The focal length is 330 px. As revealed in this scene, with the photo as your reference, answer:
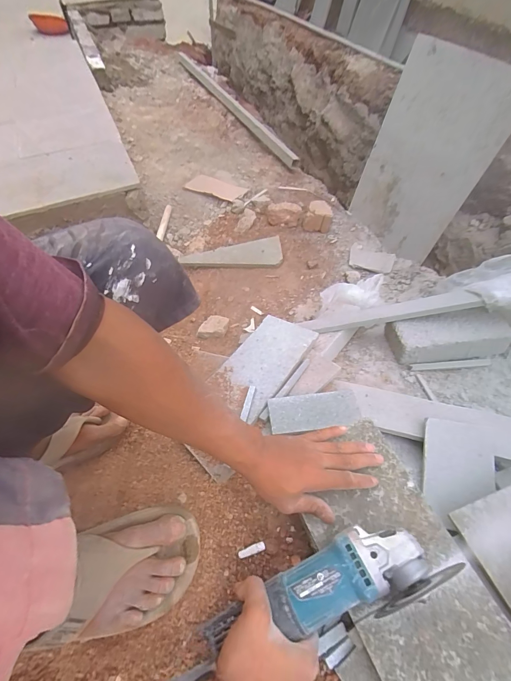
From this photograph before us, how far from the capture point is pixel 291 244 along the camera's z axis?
1002 mm

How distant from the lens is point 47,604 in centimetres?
9.8

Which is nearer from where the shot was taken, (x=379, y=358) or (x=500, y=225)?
(x=379, y=358)

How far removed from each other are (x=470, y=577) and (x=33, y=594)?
47.1cm

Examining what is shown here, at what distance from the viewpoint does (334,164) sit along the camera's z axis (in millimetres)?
2058

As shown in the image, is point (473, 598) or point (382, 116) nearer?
point (473, 598)

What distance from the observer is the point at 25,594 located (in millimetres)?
94

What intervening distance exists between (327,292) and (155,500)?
51.6 centimetres

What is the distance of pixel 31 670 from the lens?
36.4cm

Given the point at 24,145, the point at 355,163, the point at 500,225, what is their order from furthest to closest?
the point at 355,163
the point at 500,225
the point at 24,145

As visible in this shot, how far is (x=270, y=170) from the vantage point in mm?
1326

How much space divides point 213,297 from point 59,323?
2.024 ft

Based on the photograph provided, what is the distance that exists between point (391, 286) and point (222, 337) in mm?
471

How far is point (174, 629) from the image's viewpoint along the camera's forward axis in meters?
0.392

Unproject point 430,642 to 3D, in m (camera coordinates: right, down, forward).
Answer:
(0.189, 0.327, 0.355)

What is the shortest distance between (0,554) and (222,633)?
34.8cm

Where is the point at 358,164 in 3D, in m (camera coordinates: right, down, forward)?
(0.583, -0.995, 1.851)

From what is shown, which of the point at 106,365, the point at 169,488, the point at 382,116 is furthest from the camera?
the point at 382,116

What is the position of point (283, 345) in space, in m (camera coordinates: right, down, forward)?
(0.056, 0.011, 0.657)

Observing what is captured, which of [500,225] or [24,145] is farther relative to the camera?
[500,225]

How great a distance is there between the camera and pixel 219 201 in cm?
113.6

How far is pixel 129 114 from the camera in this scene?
1.754 m

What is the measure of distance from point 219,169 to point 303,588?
53.44 inches
